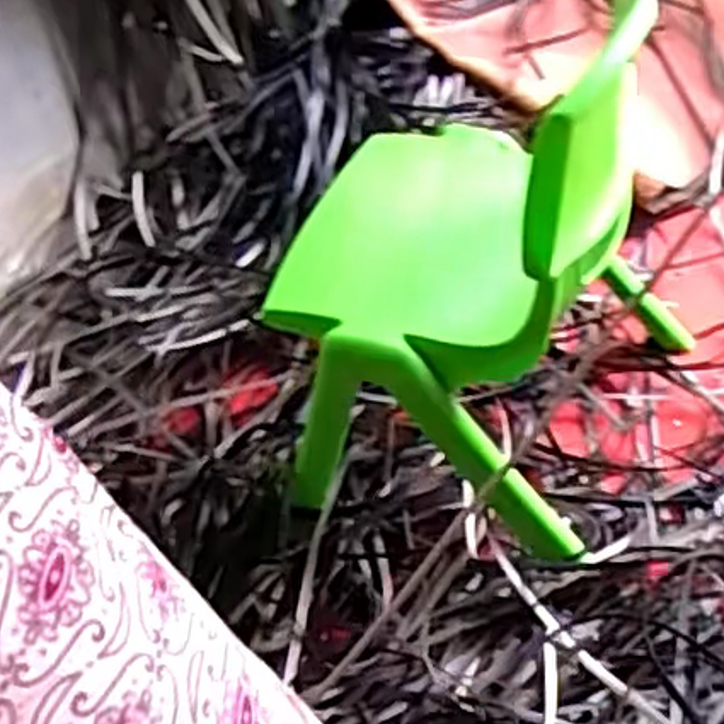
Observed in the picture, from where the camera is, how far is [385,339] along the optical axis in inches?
35.04

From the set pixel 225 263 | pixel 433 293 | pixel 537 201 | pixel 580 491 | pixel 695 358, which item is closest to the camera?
pixel 537 201

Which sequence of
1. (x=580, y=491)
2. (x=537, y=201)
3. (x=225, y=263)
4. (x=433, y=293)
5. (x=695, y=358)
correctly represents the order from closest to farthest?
(x=537, y=201) → (x=433, y=293) → (x=580, y=491) → (x=695, y=358) → (x=225, y=263)

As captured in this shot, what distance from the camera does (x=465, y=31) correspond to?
4.960ft

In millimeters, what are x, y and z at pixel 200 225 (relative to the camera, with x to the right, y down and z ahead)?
(-198, -169, 1396)

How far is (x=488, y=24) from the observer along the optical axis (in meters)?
1.523

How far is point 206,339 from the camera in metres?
1.288

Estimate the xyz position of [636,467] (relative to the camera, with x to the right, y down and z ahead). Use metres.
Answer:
(0.281, 0.108, 1.074)

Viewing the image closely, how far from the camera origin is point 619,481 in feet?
3.489

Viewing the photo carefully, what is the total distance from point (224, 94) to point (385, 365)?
0.754 m

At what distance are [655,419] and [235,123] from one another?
0.694 m

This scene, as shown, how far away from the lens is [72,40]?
137.7cm

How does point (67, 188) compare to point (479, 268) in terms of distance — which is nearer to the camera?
point (479, 268)

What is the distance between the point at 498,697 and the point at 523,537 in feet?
0.524

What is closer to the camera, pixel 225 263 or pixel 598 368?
pixel 598 368

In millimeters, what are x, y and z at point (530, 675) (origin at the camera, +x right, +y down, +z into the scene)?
(147, 273, 915)

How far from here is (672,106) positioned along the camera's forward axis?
1.393 meters

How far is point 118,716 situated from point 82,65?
1325 mm

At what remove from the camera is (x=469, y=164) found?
102.7cm

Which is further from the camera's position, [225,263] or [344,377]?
[225,263]

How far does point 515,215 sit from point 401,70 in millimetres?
621

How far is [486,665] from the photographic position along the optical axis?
941mm

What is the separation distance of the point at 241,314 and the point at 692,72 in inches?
27.35
